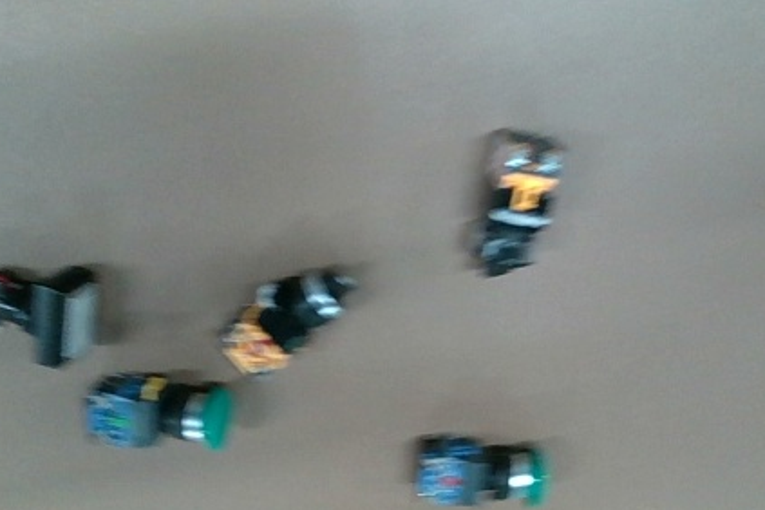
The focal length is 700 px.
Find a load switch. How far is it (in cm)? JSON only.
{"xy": [132, 413], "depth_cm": 40.1}
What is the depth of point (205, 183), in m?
0.38
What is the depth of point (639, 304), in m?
0.42
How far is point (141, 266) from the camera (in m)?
0.40
